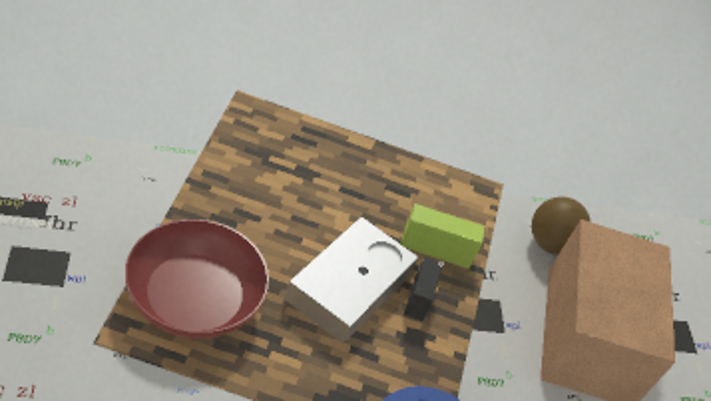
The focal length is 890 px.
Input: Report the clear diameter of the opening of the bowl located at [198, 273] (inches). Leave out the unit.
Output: 4.9
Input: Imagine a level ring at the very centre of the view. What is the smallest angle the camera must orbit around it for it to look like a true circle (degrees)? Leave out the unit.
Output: 44
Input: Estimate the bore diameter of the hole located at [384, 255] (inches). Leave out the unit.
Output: 1.4
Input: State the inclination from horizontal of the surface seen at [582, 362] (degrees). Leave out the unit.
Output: 90
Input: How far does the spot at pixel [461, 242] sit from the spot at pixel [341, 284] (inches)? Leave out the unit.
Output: 5.6
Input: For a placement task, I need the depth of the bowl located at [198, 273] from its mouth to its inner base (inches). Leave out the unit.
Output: 1.1
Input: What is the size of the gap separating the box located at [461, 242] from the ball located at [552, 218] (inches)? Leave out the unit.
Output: 2.6
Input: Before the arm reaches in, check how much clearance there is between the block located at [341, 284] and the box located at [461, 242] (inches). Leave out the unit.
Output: 0.9
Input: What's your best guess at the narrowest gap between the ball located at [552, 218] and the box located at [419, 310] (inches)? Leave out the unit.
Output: 5.1
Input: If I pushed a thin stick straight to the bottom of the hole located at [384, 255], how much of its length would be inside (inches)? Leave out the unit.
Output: 0.2
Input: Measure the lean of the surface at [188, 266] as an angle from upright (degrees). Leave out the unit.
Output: 90
